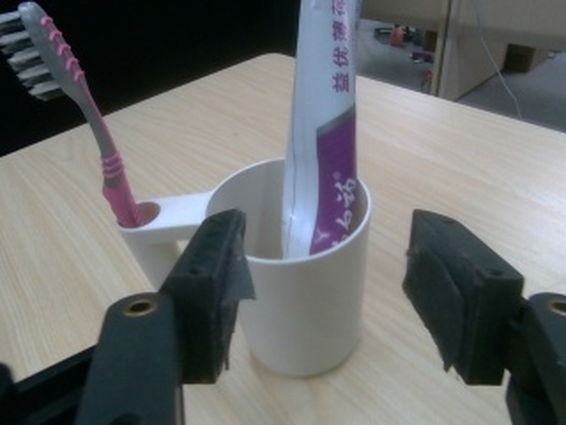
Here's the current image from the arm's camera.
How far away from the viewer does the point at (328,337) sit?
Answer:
0.190 m
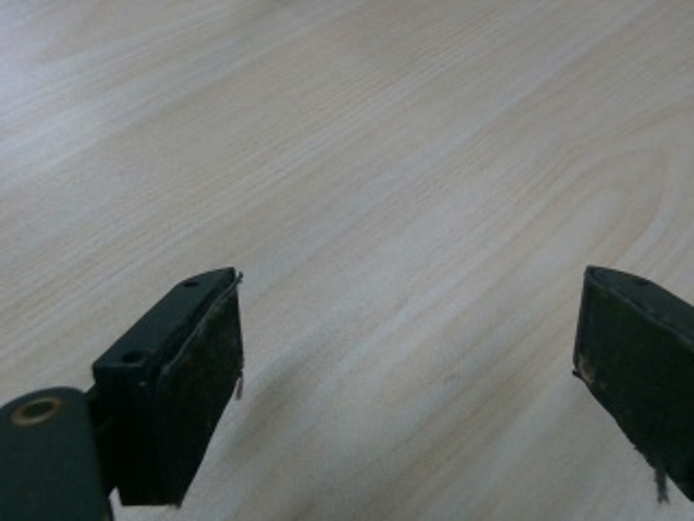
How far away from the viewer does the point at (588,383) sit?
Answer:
0.106 m
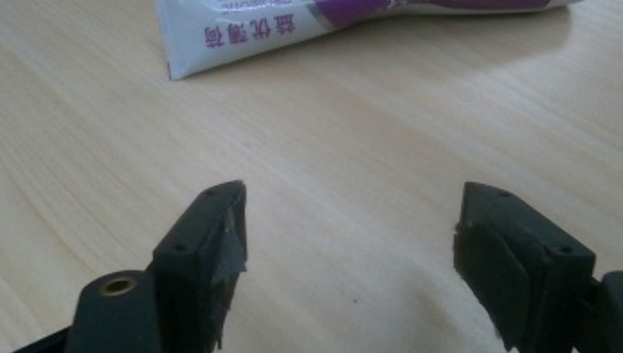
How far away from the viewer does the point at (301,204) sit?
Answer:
0.143 m
